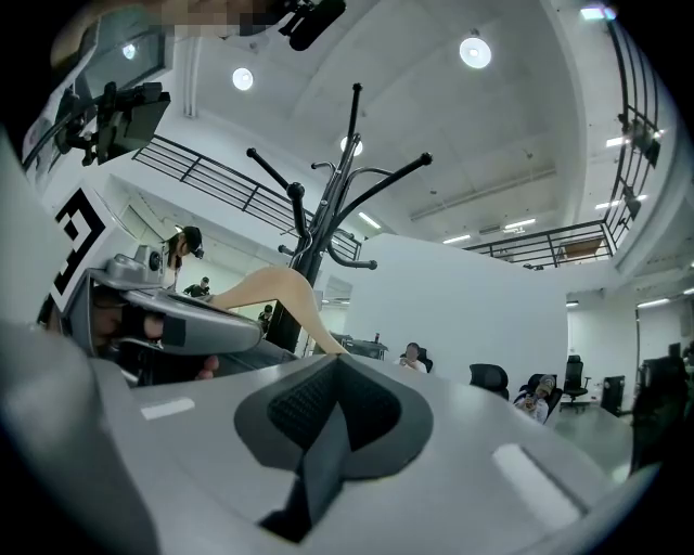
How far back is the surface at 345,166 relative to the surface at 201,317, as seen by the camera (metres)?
The depth gap between the surface at 201,317 and the farther surface at 345,166 is 0.291 m.
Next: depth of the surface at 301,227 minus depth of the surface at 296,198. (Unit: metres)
Along the optical axis, the surface at 301,227 lies beyond the surface at 296,198 by 0.059 m.
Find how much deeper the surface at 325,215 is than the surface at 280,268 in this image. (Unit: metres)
The distance from the camera to the surface at 325,215 exceeds that to the surface at 280,268 by 0.096 m.
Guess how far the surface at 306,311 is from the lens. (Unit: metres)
Looking through the camera, the surface at 306,311 is about 0.201 m away.
